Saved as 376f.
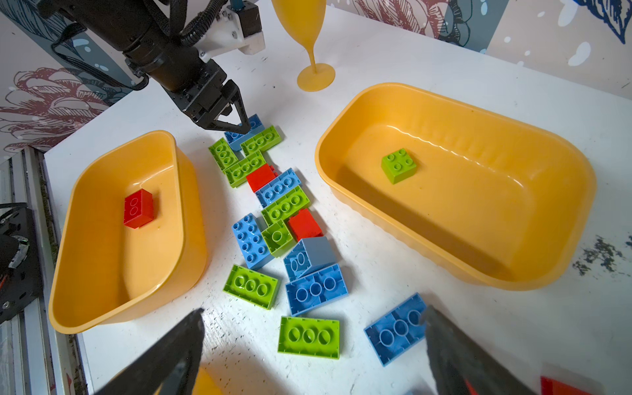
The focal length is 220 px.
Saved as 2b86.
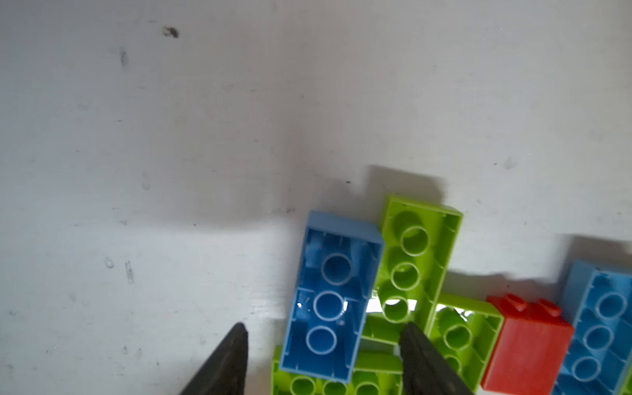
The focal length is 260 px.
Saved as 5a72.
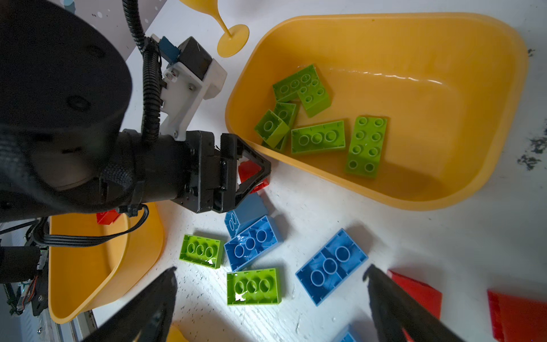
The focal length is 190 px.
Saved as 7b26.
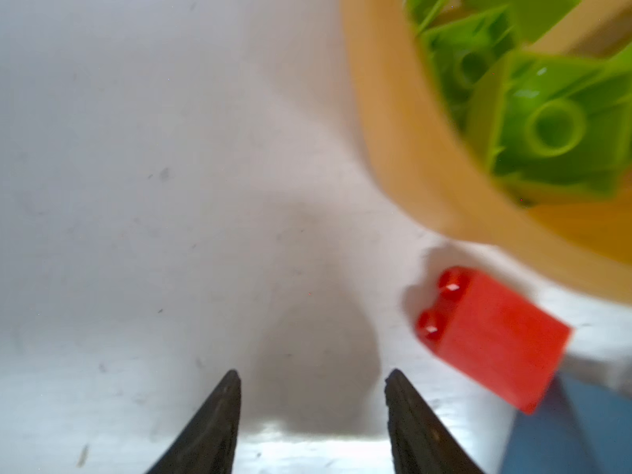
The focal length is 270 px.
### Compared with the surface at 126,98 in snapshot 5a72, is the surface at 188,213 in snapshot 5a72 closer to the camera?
No.

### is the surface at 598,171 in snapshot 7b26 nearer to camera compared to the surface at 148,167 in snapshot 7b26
Yes.

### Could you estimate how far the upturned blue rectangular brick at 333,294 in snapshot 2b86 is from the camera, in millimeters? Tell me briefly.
115 millimeters or so.

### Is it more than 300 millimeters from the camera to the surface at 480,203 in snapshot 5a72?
No.

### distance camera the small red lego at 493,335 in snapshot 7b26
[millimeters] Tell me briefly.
94 millimeters from the camera.

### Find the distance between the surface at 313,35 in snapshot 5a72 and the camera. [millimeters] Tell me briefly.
That's 241 millimeters.

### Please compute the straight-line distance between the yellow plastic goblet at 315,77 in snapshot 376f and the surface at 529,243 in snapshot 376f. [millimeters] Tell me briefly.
Approximately 389 millimeters.

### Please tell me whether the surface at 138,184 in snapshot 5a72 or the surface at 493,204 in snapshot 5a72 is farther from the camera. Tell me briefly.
The surface at 493,204 in snapshot 5a72 is further.

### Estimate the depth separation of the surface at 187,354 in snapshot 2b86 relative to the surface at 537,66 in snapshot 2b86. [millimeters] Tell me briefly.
I'd say 43 millimeters.

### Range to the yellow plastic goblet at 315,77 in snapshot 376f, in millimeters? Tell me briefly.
Approximately 425 millimeters.

